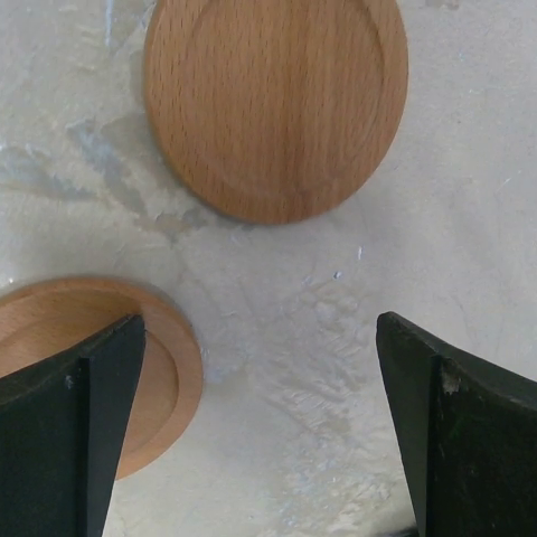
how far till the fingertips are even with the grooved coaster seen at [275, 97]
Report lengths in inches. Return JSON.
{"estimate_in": 2.0}
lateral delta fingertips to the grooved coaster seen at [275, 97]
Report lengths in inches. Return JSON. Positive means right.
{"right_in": 0.2}
